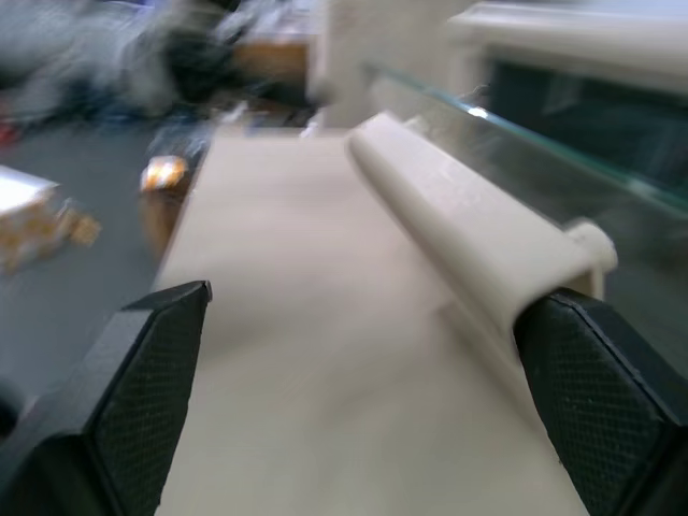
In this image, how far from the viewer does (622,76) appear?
17.7 centimetres

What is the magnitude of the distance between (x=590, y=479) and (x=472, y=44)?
0.26 metres

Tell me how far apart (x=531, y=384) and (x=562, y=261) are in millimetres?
27

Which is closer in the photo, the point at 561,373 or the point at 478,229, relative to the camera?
the point at 561,373

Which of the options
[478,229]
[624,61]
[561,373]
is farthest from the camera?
[624,61]

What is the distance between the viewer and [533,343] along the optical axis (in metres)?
0.09

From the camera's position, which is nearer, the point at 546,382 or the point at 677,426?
the point at 677,426

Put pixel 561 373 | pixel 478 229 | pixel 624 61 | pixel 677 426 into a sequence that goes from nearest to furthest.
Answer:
pixel 677 426 → pixel 561 373 → pixel 478 229 → pixel 624 61

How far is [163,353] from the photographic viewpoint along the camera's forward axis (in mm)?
74

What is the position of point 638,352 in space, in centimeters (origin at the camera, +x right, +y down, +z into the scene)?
(4.7, 1.5, 6.5)

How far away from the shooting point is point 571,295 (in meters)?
0.08

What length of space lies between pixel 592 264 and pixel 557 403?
34mm

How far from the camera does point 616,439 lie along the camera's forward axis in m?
0.06

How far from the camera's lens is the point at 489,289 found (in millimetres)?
94

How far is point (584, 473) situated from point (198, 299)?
0.08 m

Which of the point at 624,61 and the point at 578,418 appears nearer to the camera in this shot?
the point at 578,418

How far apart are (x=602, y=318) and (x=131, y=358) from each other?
0.255 feet

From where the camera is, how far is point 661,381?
0.06m

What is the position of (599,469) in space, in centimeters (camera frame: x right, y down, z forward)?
(4.2, 3.4, 6.7)

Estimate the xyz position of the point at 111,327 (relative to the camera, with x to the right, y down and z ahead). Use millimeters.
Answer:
(-39, 12, 72)

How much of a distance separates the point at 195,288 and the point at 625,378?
8.3 centimetres

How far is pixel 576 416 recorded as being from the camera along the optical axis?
0.240ft

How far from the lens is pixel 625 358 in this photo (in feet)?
0.21
